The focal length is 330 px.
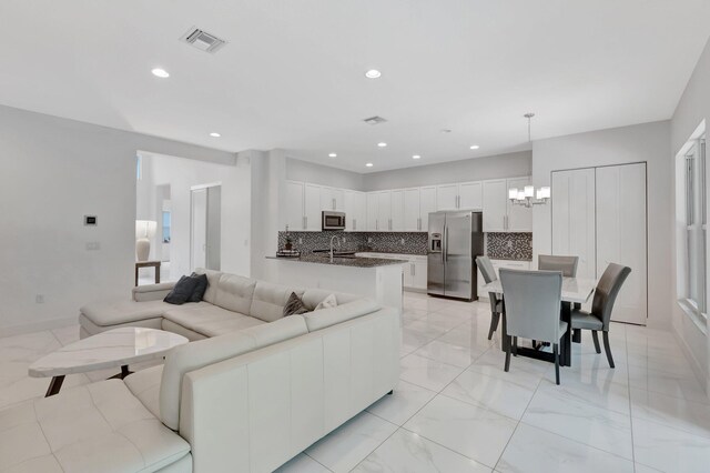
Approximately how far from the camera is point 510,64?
9.75 feet

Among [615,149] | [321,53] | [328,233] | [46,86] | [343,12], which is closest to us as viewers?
[343,12]

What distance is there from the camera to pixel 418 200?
23.8 ft

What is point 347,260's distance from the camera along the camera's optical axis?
16.1 ft

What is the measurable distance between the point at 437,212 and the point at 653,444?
4.98m

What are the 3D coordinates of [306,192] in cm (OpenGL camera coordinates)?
(-98, 89, -680)

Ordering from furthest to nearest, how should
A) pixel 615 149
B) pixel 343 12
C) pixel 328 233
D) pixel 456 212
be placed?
1. pixel 328 233
2. pixel 456 212
3. pixel 615 149
4. pixel 343 12

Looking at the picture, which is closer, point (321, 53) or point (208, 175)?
point (321, 53)

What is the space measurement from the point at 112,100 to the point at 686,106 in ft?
20.4

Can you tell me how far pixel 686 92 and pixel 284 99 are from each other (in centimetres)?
424

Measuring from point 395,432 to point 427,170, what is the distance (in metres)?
5.96

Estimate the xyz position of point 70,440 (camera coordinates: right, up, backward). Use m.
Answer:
(-1.16, -0.83, -1.36)

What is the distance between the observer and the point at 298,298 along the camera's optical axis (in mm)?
3057

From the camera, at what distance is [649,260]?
448 cm

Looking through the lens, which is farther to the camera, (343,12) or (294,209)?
(294,209)

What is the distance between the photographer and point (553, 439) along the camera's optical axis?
2125mm

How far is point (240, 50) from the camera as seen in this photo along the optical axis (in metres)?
2.78

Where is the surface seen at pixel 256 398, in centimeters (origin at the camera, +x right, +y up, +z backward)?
(-47, -78, -161)

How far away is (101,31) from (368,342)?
307cm

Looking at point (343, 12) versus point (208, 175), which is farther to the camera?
point (208, 175)

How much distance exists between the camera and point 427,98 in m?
3.72

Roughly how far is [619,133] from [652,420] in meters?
3.92

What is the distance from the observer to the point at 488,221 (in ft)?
20.6
